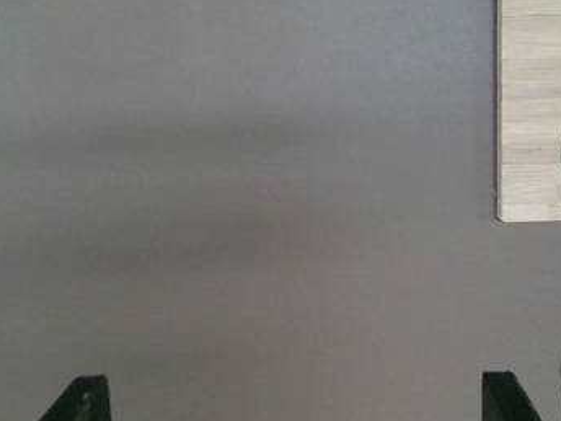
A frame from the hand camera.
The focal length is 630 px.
- How far is pixel (338, 93) from where the picture was taken in mm? A rough figure will do. Answer in a sentence.
- It's about 568 millimetres away.
- Tell me the distance from the viewpoint to pixel (80, 100). Answer in mm. A rough figure will do. Tell me briefly.
- 587 millimetres, roughly.
- Looking at this photo, what's the depth of pixel (374, 194) in mm? A rough figure will do. Tell me briefly.
- Maybe 586 millimetres.
- What depth would a depth sensor at the camera report for pixel (305, 56) in mm? A rough figure will do. Tell me briefly.
- Depth: 563 millimetres.
- Would you say pixel (375, 274) sits under 800 millimetres away from the camera?
- Yes.
